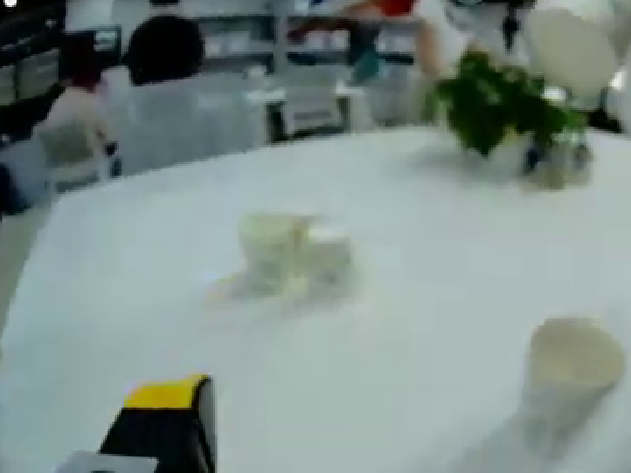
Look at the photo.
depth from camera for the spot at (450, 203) 0.679 m
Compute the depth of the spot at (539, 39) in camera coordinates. 0.135 m
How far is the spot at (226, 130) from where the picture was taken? 1.149 m
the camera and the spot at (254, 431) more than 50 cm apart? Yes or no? no
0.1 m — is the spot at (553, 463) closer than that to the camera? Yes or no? no
